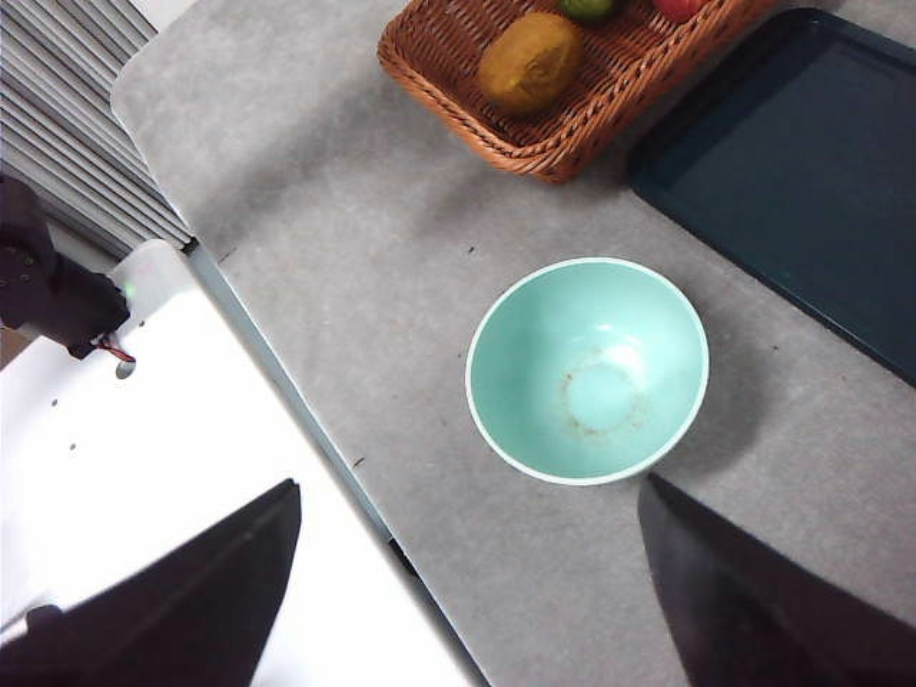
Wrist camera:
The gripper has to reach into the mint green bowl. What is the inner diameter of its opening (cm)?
11.2
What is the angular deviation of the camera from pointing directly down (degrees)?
32
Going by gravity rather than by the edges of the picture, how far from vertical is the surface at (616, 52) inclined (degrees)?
85
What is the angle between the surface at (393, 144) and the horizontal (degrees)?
0
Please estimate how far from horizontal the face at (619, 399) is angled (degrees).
0
